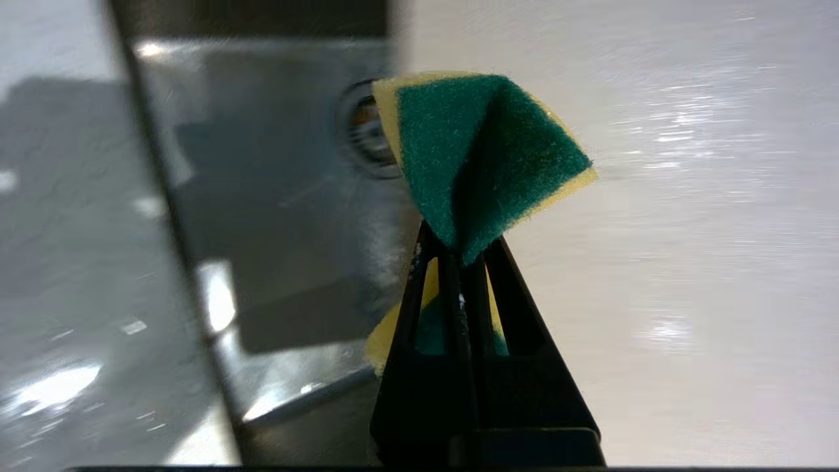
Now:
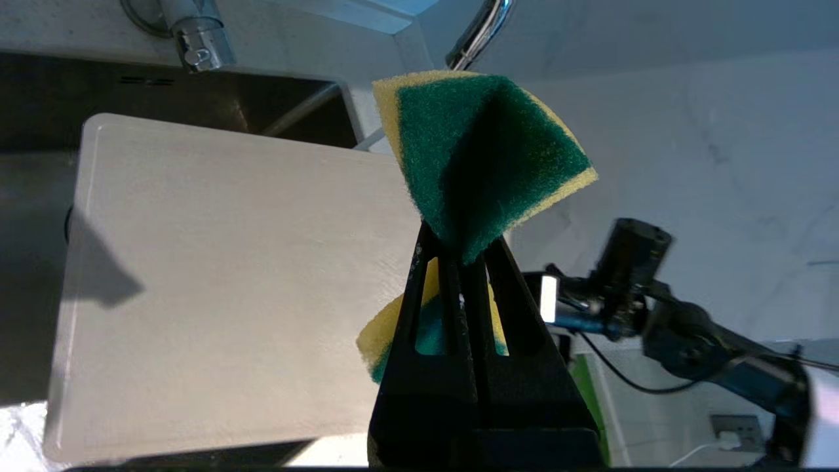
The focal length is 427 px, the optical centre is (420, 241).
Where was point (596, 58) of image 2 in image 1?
out of view
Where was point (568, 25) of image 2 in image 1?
out of view
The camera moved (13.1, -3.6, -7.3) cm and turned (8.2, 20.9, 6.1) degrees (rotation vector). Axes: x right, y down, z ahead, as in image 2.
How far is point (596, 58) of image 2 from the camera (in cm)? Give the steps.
Match in image 1: out of view, so can't triangulate
Depth ≈ 53.3 cm
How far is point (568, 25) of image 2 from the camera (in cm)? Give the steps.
Match in image 1: out of view, so can't triangulate
Depth ≈ 54.4 cm
